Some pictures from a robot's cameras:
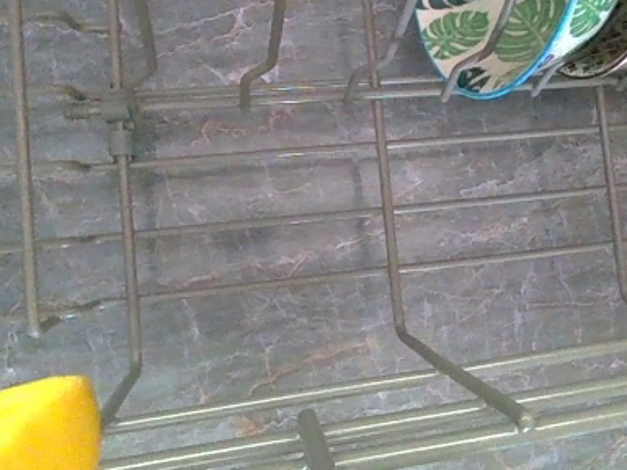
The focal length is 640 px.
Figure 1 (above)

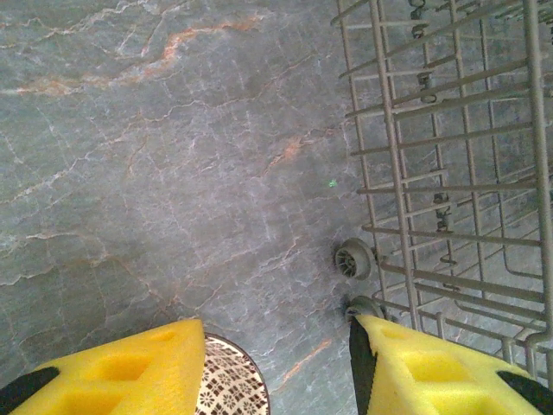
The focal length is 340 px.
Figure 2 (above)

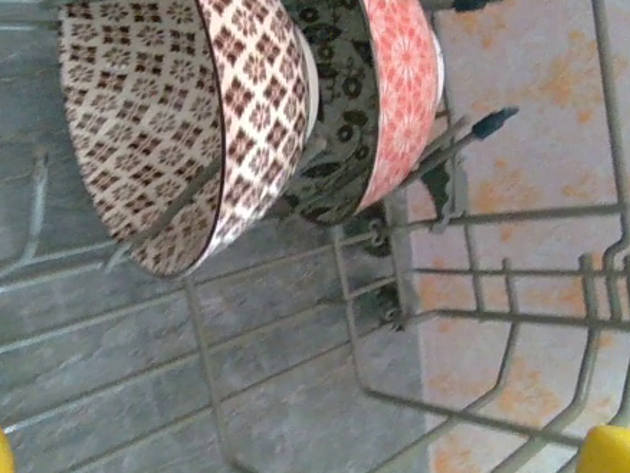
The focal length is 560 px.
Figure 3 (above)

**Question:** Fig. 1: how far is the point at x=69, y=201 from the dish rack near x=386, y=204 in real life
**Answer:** 0.142 m

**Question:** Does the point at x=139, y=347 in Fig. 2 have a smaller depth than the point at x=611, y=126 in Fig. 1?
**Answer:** yes

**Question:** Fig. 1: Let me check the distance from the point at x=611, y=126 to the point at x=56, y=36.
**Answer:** 0.265 m

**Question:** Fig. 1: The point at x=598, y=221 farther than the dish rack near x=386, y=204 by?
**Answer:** 0.046 m

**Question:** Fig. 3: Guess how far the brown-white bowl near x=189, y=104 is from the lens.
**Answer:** 0.233 m

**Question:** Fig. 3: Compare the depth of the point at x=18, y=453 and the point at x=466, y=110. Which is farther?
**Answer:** the point at x=466, y=110

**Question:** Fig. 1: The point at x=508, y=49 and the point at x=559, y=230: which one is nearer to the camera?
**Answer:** the point at x=508, y=49

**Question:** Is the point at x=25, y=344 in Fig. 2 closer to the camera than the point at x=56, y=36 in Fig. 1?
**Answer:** yes

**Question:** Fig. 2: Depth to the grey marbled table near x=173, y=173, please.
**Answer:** 0.226 m

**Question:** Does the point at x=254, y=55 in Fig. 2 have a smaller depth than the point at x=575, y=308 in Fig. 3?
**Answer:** yes

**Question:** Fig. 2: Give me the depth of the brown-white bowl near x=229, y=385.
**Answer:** 0.204 m

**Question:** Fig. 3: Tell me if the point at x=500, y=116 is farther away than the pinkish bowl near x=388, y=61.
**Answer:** yes

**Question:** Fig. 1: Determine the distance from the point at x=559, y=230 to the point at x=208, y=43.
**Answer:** 0.199 m

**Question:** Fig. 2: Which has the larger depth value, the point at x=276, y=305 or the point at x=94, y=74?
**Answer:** the point at x=276, y=305

